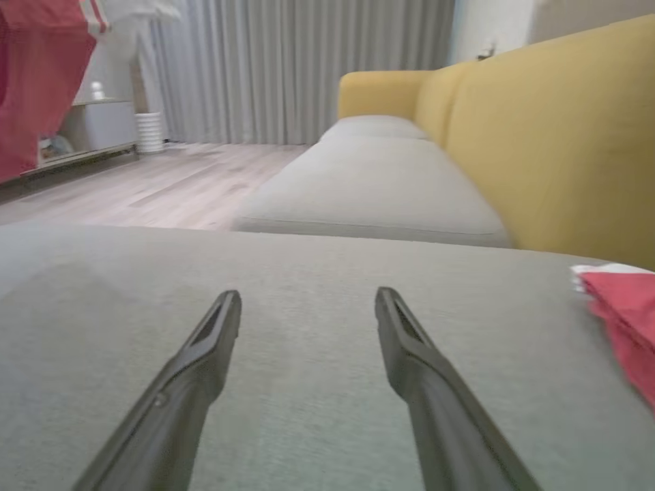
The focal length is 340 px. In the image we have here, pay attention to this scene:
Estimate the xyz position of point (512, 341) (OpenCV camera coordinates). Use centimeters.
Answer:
(14.6, 7.6, 26.9)

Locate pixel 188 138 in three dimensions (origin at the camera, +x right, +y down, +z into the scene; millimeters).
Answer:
(-1575, -1218, 3802)

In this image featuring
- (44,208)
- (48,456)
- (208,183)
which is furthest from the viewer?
(208,183)

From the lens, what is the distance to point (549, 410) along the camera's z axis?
21.2cm

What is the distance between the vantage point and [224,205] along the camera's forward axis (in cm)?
179.1

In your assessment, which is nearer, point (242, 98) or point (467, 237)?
point (467, 237)

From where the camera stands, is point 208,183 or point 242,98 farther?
point 242,98

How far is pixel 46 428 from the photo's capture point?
184mm

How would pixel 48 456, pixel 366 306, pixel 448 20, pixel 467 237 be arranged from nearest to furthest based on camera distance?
1. pixel 48 456
2. pixel 366 306
3. pixel 467 237
4. pixel 448 20

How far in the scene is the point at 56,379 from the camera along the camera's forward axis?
215 millimetres

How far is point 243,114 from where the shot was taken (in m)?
3.648

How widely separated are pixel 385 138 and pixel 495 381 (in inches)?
53.04

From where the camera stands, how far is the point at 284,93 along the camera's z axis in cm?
352.6

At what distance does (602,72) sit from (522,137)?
22.3 centimetres

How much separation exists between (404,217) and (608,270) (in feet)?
1.180

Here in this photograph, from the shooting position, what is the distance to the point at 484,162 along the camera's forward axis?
0.980 meters

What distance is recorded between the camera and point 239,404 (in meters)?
0.204

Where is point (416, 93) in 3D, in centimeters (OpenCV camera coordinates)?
(64.7, -110.9, 259.5)

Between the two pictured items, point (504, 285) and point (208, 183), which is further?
point (208, 183)

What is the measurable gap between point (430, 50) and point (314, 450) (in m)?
3.745

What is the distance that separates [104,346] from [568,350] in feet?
1.183

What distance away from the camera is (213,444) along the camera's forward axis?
0.181m

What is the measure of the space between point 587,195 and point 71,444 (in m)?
0.699
